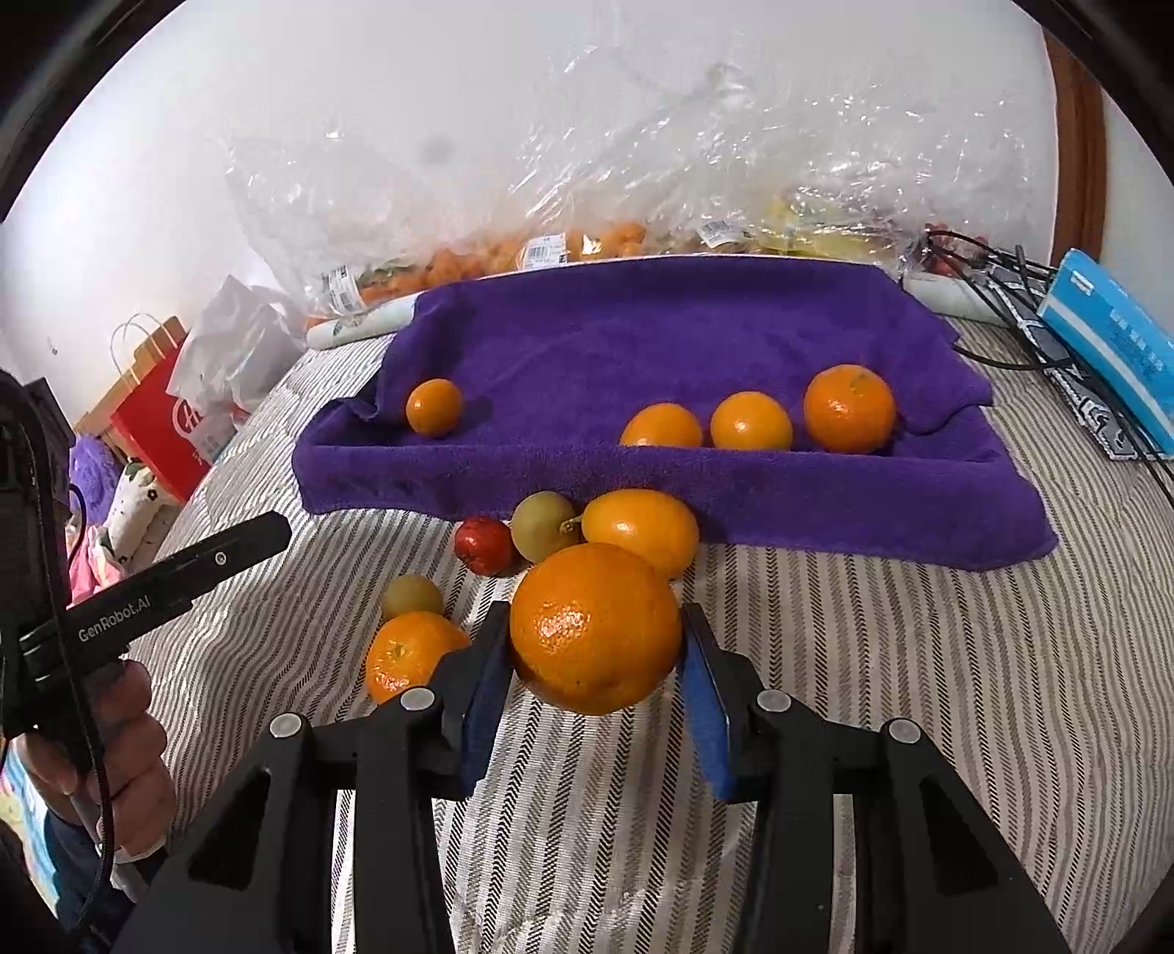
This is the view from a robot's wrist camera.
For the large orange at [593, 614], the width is 4 centimetres.
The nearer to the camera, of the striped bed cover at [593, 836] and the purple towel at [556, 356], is the striped bed cover.
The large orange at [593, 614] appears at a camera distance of 9 centimetres.
